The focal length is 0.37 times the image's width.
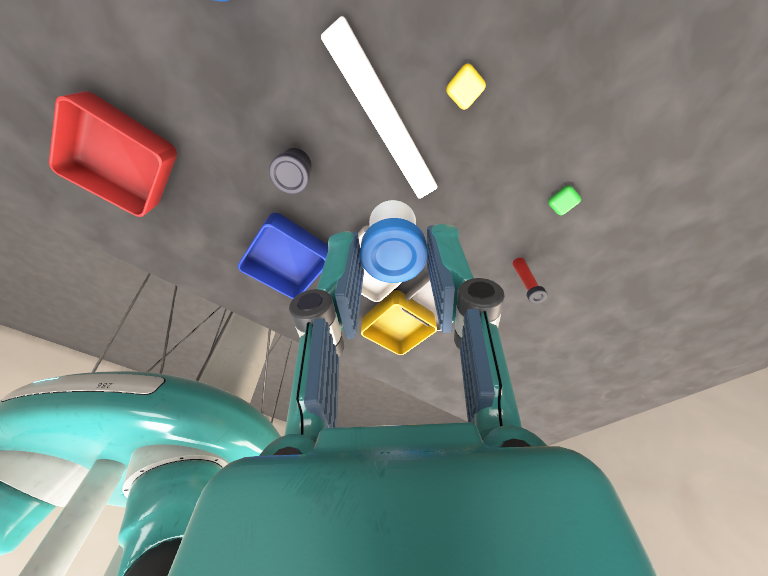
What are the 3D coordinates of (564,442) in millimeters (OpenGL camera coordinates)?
(1403, -1201, -2384)

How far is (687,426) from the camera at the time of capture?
190.0 centimetres

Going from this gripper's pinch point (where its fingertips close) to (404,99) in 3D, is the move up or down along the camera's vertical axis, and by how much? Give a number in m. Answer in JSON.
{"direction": "up", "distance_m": 0.180}

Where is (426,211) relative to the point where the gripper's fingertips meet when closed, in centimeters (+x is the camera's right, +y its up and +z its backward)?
(4.9, 8.8, -25.0)

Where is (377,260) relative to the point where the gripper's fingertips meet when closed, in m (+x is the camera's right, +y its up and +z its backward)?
(-0.008, 0.004, -0.004)

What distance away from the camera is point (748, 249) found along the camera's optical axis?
42.1 centimetres

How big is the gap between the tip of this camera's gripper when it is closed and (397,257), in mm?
6

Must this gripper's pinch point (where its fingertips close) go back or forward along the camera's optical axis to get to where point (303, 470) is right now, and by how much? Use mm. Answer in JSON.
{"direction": "back", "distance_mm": 84}

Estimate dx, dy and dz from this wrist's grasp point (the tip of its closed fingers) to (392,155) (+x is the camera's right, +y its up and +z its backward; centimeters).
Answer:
(0.5, 13.5, -19.7)

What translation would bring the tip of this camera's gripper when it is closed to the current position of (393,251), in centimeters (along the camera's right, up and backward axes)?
(0.0, 0.8, 0.0)

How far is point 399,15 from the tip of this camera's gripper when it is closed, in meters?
0.263

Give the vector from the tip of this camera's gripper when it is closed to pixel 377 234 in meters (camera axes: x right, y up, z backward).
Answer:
(-0.007, 0.014, 0.007)

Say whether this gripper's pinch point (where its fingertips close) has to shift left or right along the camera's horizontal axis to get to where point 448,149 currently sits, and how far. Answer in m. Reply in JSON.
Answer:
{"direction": "right", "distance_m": 0.066}

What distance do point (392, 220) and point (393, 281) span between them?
29 mm

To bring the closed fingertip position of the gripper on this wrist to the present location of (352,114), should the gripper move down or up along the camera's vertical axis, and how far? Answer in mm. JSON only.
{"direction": "up", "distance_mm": 170}

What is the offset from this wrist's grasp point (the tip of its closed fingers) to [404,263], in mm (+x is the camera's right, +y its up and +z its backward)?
(5, 3, -5)

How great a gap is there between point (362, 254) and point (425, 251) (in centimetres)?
2.8

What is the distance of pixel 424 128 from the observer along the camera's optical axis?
0.324 meters

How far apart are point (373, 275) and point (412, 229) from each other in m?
0.029

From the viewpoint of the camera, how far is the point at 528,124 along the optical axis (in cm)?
32.1
